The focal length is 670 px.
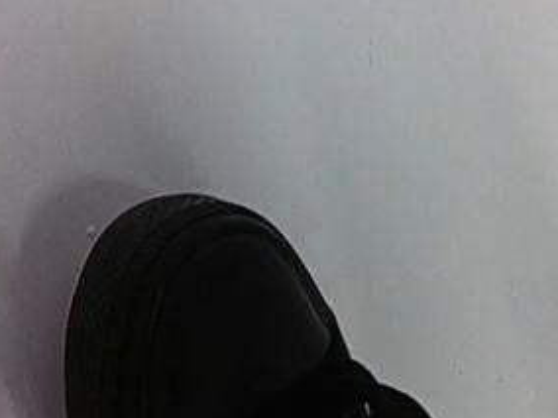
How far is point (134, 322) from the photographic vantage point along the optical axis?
140 mm

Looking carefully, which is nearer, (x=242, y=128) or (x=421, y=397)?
(x=242, y=128)

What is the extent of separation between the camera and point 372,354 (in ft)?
0.84

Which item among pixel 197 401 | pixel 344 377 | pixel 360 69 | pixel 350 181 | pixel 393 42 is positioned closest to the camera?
pixel 197 401

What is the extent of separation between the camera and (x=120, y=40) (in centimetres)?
20.0

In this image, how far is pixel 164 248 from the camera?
0.15 m

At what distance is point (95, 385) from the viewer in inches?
5.53

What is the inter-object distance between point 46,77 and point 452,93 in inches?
9.42

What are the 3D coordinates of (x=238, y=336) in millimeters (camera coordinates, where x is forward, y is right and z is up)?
(152, -10, -29)

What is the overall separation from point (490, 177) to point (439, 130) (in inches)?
2.17

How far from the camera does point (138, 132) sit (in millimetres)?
199

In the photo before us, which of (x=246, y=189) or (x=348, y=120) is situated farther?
(x=348, y=120)

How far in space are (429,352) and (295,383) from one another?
140 millimetres

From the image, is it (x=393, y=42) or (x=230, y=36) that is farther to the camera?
(x=393, y=42)

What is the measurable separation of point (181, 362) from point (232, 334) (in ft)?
0.05

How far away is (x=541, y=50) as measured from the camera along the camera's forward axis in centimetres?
48.8

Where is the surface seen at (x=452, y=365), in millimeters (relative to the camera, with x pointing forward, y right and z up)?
(297, 79, -74)

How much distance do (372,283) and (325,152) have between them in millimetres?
56

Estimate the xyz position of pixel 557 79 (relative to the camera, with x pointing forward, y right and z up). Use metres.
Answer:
(0.498, 0.222, 0.105)

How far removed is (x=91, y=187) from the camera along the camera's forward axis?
183 millimetres

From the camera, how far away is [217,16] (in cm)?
23.2

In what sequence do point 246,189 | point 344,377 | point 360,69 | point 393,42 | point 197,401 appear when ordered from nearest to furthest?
point 197,401, point 344,377, point 246,189, point 360,69, point 393,42

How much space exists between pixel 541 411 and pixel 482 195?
0.436 feet
